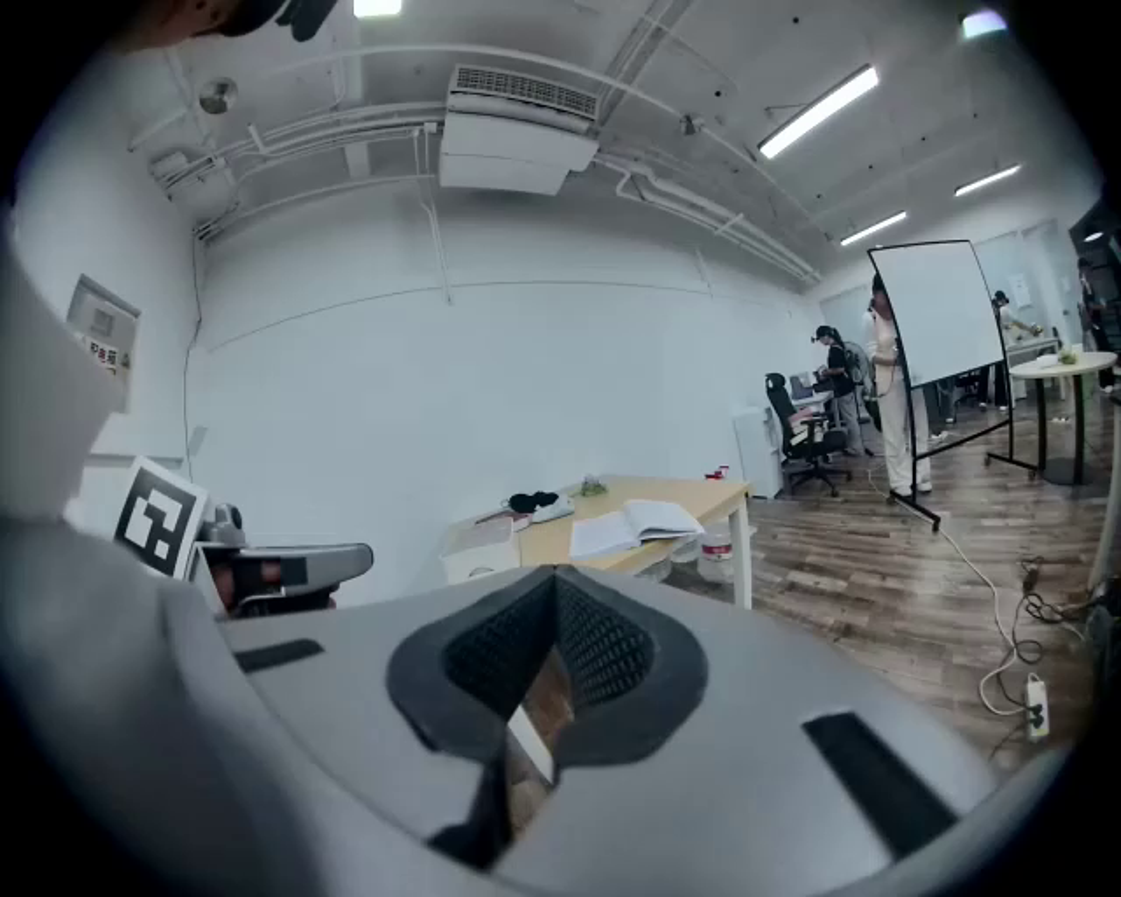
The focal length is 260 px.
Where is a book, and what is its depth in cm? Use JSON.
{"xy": [643, 521], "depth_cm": 66.1}
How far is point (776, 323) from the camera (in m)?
3.100
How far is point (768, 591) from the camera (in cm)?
107.9
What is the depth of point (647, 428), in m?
1.917
